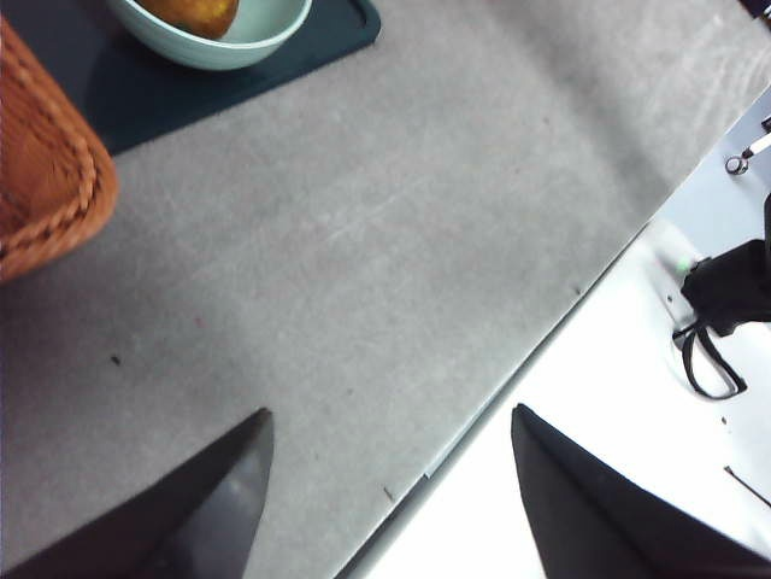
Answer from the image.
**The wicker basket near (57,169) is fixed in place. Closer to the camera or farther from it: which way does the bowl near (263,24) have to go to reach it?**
closer

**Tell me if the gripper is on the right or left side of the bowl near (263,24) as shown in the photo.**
right

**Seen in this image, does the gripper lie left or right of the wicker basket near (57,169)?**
right

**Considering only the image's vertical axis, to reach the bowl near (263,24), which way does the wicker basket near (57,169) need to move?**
up

